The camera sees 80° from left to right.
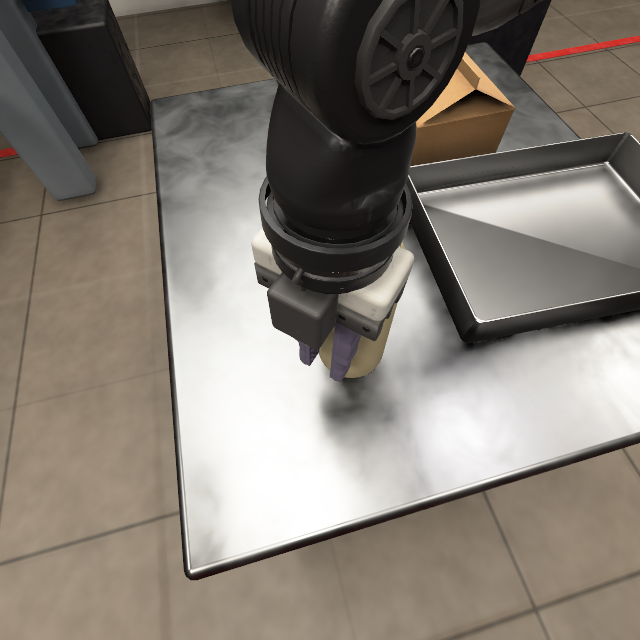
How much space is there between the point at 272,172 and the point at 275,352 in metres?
0.290

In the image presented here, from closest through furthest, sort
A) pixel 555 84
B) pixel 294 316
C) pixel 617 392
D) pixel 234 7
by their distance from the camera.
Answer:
pixel 234 7 → pixel 294 316 → pixel 617 392 → pixel 555 84

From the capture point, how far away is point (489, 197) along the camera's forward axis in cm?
52.8

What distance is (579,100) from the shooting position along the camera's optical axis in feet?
6.537

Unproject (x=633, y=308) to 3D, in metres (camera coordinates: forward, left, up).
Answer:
(0.425, -0.352, 0.013)

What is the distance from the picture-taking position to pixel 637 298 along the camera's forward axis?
402mm

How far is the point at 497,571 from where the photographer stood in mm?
986

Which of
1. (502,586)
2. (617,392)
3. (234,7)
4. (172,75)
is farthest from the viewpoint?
(172,75)

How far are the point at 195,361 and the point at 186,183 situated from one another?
0.962ft

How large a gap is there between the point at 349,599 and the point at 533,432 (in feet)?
2.807

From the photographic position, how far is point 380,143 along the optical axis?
12.8 centimetres

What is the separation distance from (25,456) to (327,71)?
1479mm

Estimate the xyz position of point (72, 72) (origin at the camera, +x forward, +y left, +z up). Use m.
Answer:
(1.650, 1.077, 1.077)

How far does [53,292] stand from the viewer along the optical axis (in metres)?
1.465

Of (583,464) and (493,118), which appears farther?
(583,464)

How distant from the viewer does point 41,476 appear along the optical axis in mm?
1131

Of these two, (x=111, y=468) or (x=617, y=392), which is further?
(x=111, y=468)

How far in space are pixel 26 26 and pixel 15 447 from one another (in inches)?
61.41

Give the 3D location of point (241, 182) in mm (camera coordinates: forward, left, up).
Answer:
(560, 116, 203)

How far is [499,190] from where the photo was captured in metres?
0.534

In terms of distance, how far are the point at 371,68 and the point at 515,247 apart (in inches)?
17.81

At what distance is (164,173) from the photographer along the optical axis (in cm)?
57.4
